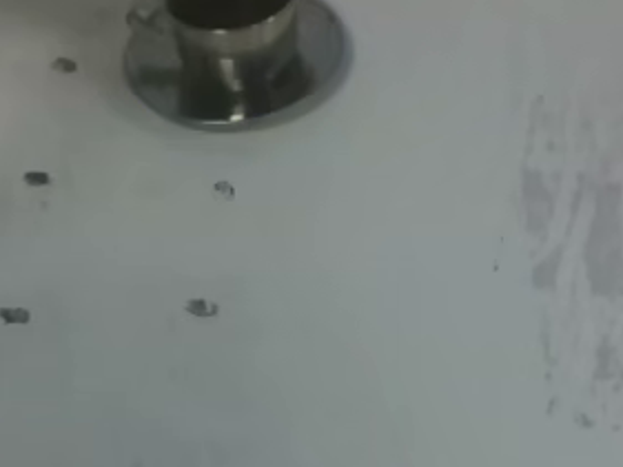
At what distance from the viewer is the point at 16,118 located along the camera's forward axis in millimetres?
571

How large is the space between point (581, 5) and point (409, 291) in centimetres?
18.1

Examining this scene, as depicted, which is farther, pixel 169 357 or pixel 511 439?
pixel 169 357

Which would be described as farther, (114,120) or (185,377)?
(114,120)

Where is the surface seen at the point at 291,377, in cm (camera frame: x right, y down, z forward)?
(-0.7, 5.0, 46.2)

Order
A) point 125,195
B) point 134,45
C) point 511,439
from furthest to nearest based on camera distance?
point 134,45
point 125,195
point 511,439

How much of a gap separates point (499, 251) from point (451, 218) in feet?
0.081

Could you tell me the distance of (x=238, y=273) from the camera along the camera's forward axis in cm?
49.9

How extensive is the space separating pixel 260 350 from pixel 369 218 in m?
0.076

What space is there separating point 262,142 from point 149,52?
0.226 feet

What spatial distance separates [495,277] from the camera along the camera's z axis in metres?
0.489

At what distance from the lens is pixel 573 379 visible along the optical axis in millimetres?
454

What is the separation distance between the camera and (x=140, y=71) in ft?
1.884

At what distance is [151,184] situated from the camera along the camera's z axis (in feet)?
1.758

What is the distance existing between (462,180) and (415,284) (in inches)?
2.25

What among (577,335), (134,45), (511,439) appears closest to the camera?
(511,439)

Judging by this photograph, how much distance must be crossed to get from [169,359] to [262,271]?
53 millimetres

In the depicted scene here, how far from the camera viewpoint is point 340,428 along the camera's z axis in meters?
0.445

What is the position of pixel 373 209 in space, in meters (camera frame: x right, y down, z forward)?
(0.024, -0.009, 0.519)

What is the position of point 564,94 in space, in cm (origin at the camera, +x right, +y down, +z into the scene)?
(10.2, -5.6, 55.8)

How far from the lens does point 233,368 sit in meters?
0.466

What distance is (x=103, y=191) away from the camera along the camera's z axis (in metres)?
0.536

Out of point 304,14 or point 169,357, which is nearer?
point 169,357
